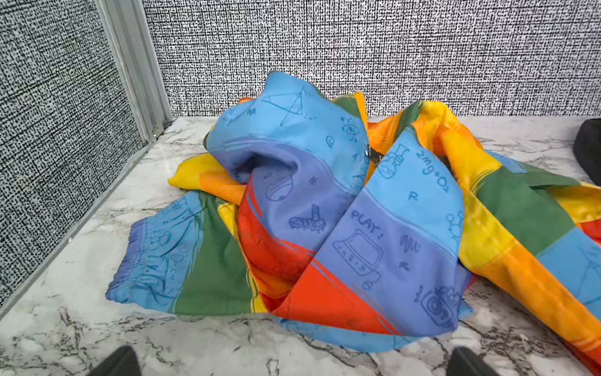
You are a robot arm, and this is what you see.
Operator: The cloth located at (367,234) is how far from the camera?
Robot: ~18.9cm
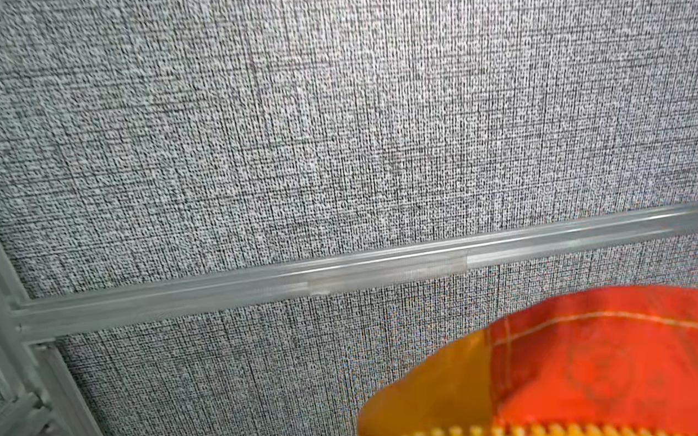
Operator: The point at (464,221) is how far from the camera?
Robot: ~45.9cm
